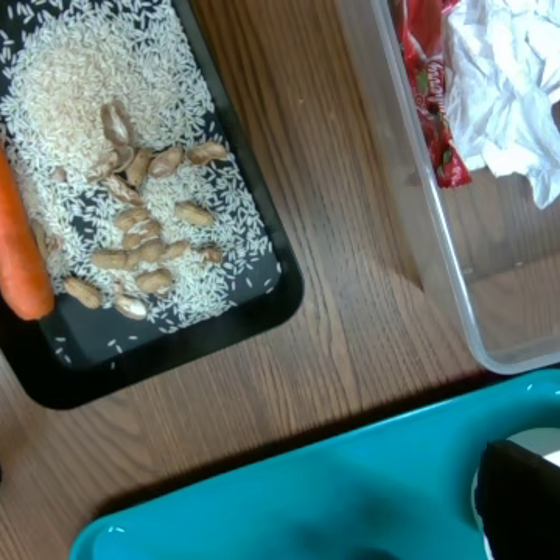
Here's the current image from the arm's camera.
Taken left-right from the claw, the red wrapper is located 0.10m to the right.
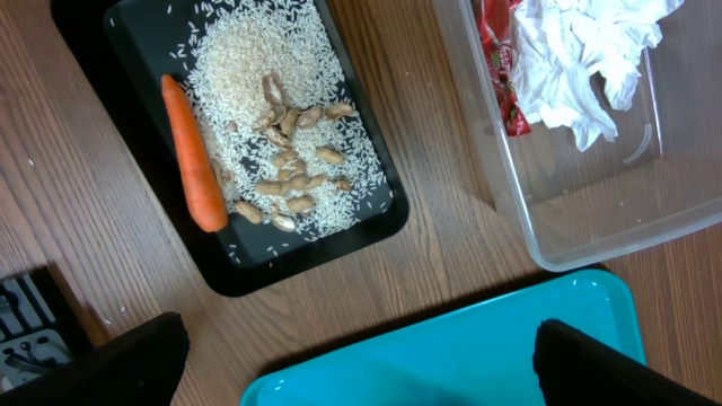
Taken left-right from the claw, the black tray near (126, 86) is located 0.20m to the left.
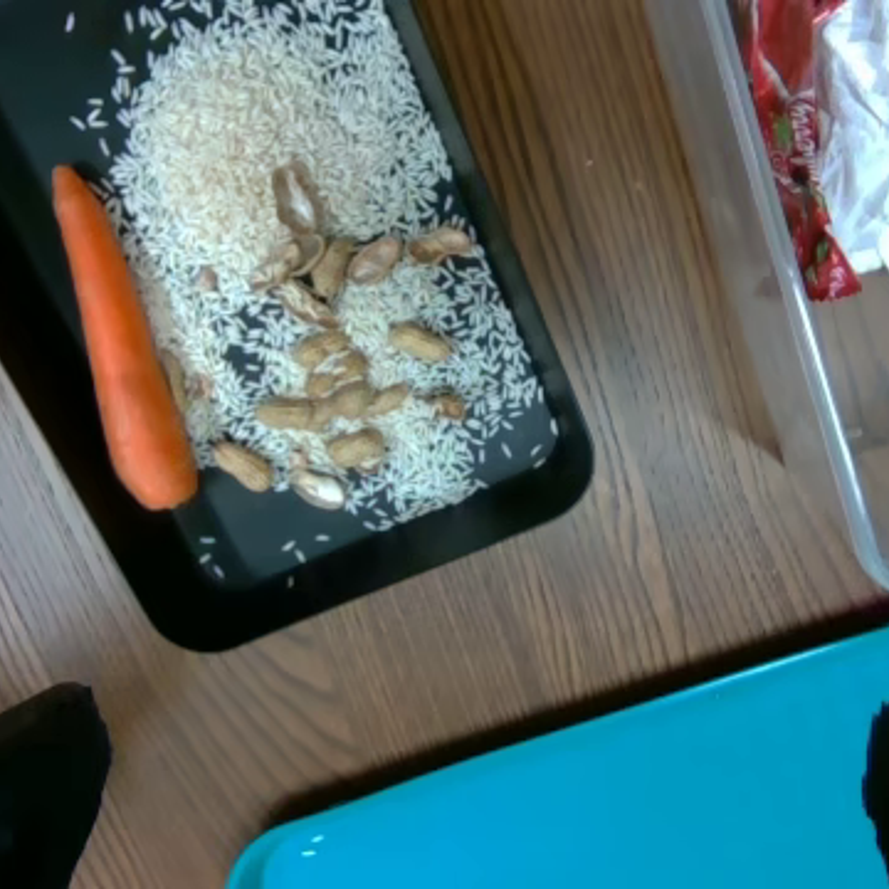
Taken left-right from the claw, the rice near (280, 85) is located 0.08m to the left.
